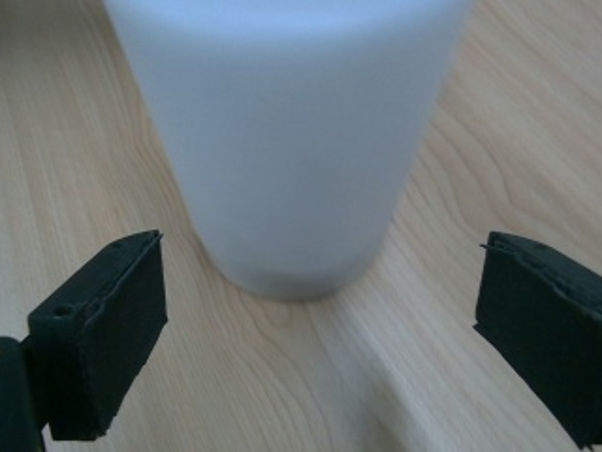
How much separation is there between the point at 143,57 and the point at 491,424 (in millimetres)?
157

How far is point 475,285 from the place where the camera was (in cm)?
17.1

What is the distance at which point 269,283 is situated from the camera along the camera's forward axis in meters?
0.15

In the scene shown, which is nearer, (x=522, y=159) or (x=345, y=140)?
(x=345, y=140)

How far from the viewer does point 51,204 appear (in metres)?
0.19

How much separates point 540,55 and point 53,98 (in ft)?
0.93

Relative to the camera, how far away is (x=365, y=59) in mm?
73

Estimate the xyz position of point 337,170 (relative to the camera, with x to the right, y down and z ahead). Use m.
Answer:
(0.009, -0.013, 0.099)

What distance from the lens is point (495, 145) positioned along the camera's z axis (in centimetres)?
20.9

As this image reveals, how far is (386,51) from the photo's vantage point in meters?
0.07

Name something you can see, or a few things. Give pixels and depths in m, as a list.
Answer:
- roll (288, 132): 0.086 m

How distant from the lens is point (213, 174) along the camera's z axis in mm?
104

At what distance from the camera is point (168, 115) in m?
0.09

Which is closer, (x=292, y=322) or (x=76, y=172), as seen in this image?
(x=292, y=322)

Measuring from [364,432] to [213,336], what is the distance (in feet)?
0.22

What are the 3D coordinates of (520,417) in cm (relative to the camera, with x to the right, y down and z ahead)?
(7.7, 6.8, 14.7)

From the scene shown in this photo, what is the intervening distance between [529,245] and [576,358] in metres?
0.03
